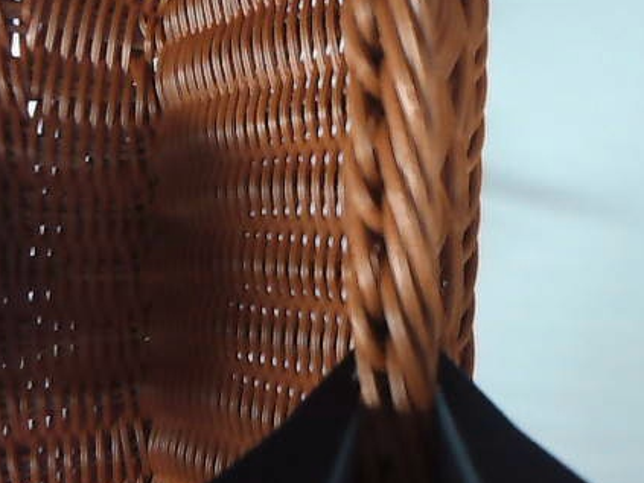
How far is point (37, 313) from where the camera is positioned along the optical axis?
0.778 ft

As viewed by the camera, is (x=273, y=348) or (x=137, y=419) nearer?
(x=273, y=348)

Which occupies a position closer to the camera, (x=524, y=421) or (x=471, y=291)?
(x=471, y=291)

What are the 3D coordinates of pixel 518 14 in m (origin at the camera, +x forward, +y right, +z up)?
(0.320, 0.094, 0.109)

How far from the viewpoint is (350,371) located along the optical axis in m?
0.12

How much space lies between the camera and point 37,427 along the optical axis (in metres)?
0.23

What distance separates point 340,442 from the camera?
0.307ft

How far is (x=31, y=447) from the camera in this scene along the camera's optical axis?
0.23 meters

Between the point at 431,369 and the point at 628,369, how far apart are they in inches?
7.25

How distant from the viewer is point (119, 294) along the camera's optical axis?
0.829ft

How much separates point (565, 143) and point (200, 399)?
0.602 feet

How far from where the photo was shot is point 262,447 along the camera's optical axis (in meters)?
0.09

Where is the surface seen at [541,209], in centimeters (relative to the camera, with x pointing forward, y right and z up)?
(29.4, 9.6, 1.4)

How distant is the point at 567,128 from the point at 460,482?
235 millimetres

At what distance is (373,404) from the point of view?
10.6cm

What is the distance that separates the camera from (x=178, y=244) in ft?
0.81

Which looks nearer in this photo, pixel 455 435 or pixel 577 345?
pixel 455 435

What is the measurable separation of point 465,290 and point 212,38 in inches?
5.54

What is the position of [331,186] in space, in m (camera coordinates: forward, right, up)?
(0.194, 0.003, 0.015)

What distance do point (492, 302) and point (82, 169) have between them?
17.5 centimetres

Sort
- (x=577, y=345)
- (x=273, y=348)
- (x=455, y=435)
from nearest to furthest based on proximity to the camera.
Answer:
(x=455, y=435), (x=273, y=348), (x=577, y=345)

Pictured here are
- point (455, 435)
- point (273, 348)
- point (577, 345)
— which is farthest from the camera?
point (577, 345)

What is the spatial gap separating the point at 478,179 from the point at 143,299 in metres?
0.16
